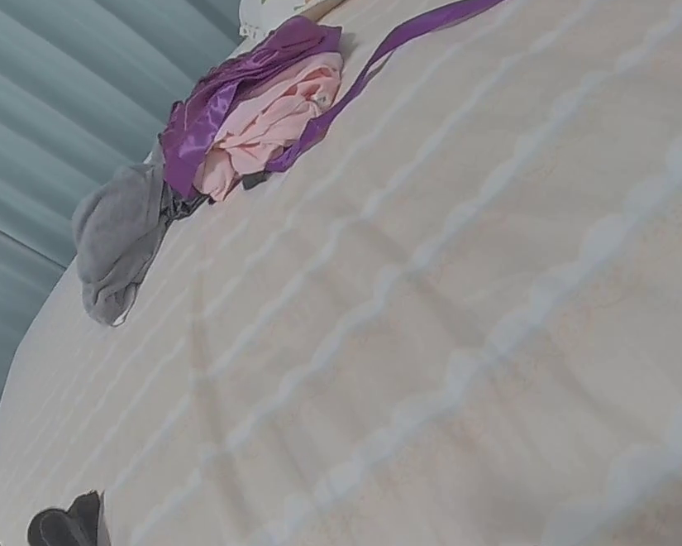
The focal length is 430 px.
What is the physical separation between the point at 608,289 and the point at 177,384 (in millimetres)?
332

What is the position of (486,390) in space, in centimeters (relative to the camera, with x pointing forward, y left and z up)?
(16.9, -6.1, -4.7)

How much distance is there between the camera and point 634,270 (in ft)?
0.504

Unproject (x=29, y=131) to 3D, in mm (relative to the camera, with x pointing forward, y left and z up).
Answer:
(1415, 1188, 594)

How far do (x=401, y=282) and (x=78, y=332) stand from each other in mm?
743

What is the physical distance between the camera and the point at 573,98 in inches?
8.92

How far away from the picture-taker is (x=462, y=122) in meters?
0.282

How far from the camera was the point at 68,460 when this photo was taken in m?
0.457

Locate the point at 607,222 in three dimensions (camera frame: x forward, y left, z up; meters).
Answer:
(0.173, -0.116, 0.025)

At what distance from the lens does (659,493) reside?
0.358ft

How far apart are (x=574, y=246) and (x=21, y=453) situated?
0.939 m

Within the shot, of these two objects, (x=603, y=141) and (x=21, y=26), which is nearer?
(x=603, y=141)

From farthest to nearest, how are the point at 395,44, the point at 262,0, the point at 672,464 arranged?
the point at 262,0, the point at 395,44, the point at 672,464

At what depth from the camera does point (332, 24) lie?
2.061ft

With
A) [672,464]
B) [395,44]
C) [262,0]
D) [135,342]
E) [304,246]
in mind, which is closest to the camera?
[672,464]

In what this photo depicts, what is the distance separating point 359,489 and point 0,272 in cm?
213.0

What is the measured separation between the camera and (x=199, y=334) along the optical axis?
370mm

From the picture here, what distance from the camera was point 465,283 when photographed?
0.207m

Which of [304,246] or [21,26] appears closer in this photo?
[304,246]

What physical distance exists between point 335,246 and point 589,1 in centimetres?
26.2

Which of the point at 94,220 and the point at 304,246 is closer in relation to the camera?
the point at 304,246

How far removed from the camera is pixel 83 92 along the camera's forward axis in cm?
142.4

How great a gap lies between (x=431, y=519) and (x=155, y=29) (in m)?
1.746
